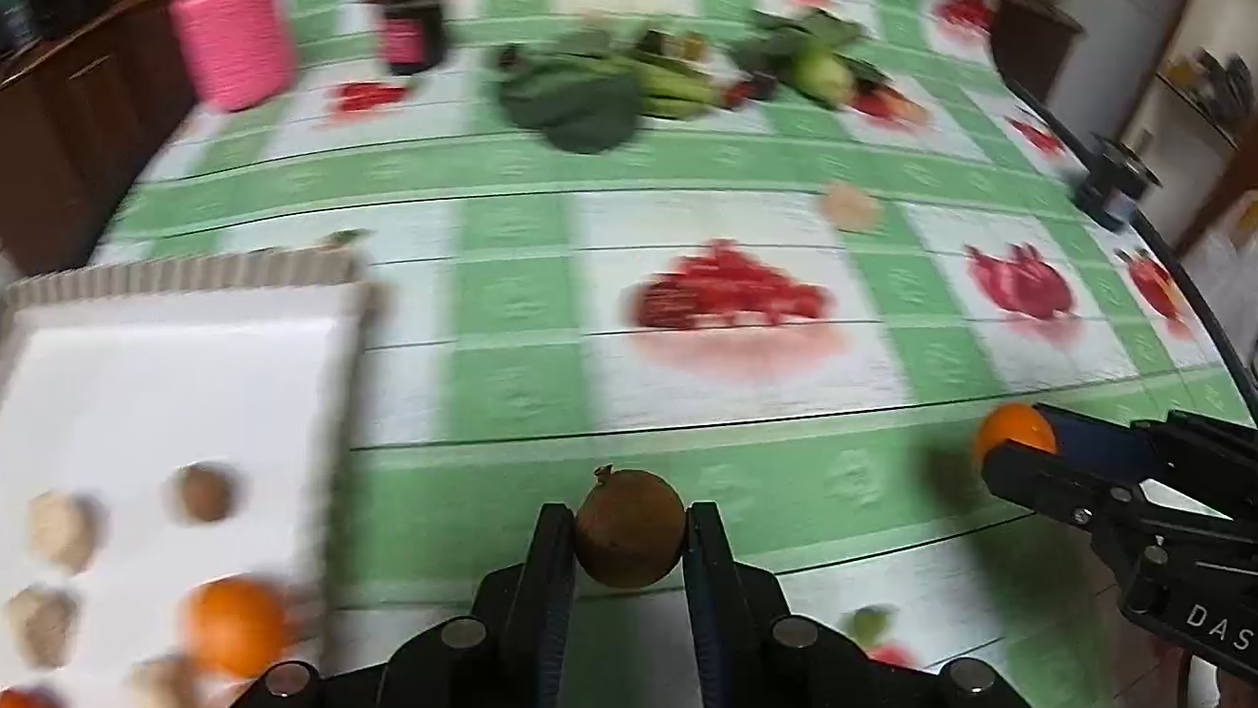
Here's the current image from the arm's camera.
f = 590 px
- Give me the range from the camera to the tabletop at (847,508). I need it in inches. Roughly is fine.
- 8 inches.
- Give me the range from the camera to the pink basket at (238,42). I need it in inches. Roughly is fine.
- 12 inches.
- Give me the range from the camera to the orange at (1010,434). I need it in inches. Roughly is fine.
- 6 inches.
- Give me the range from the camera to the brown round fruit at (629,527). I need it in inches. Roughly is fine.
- 4 inches.
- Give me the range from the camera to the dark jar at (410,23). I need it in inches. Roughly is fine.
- 13 inches.
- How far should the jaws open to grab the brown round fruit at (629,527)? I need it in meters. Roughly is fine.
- 0.02 meters.
